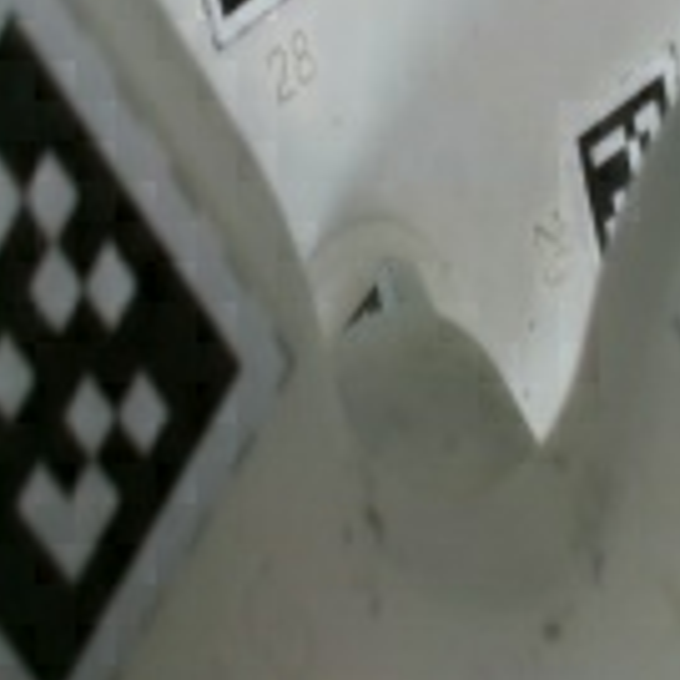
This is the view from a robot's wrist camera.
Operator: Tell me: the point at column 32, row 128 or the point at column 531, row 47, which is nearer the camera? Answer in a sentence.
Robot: Weighing the point at column 32, row 128 against the point at column 531, row 47 for camera distance, the nearer is the point at column 32, row 128.
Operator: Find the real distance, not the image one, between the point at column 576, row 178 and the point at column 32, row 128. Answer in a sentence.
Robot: The direct distance between the point at column 576, row 178 and the point at column 32, row 128 works out to 137 mm.
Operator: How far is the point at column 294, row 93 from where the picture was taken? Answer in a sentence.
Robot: Measured from the camera, the point at column 294, row 93 is 166 mm away.
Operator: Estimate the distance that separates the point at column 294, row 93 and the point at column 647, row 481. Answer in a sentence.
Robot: From the point at column 294, row 93 to the point at column 647, row 481 it is 116 mm.
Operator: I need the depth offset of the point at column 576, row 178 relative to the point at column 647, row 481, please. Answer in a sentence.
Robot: Compared with the point at column 647, row 481, the point at column 576, row 178 is farther from the lens by 109 mm.
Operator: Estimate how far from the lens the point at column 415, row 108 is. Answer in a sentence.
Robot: The point at column 415, row 108 lies at roughly 167 mm from the camera.
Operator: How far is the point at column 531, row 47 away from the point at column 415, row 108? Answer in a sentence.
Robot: Measured point to point, the point at column 531, row 47 and the point at column 415, row 108 are 26 mm apart.
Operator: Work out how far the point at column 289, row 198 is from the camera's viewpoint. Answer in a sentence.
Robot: The estimated depth of the point at column 289, row 198 from the camera is 169 mm.
